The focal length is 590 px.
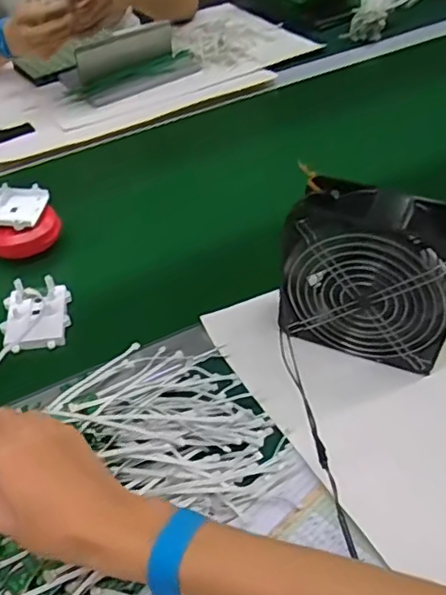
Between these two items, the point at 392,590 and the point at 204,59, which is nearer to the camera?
the point at 392,590

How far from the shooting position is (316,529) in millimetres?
444

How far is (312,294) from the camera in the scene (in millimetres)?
549

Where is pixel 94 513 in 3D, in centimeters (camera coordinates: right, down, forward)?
(-7.8, 13.2, 34.2)

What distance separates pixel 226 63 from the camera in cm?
102.8

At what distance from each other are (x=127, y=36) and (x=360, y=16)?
1.271ft

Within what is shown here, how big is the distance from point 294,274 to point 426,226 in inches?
4.59

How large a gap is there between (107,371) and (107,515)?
0.223 m

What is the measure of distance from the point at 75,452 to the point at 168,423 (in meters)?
0.141

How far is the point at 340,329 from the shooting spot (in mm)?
559

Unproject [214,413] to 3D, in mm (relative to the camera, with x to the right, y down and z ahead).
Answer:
(-8, 103, 509)

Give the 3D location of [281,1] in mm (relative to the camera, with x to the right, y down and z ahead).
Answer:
(106, -541, 1217)

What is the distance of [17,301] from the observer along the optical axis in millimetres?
628

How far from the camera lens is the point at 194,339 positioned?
626 millimetres

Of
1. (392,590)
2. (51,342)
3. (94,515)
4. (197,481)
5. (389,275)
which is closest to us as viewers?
(392,590)

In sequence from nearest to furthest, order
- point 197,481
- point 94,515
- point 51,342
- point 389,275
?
point 94,515 → point 197,481 → point 389,275 → point 51,342

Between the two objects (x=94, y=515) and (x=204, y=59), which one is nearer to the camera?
(x=94, y=515)

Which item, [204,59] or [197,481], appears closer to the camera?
[197,481]

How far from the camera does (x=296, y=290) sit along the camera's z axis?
0.557 m

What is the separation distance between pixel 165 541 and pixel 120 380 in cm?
24.3

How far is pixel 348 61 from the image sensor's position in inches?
40.82

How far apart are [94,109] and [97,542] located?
29.68 inches

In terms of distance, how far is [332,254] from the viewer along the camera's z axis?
1.674ft
